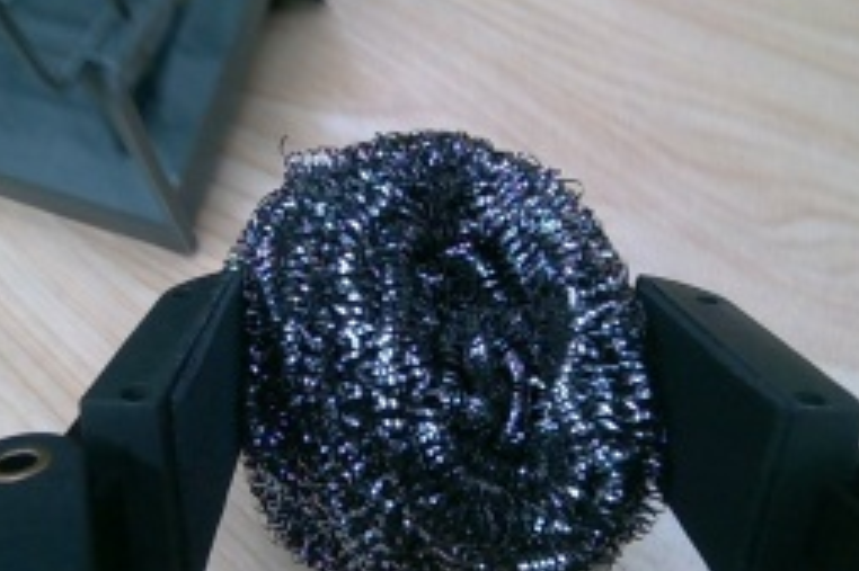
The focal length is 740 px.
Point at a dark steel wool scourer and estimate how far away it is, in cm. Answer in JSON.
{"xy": [454, 447], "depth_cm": 8.3}
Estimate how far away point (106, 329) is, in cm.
17.8
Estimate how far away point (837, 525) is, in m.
0.071
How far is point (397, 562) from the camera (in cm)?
8.0
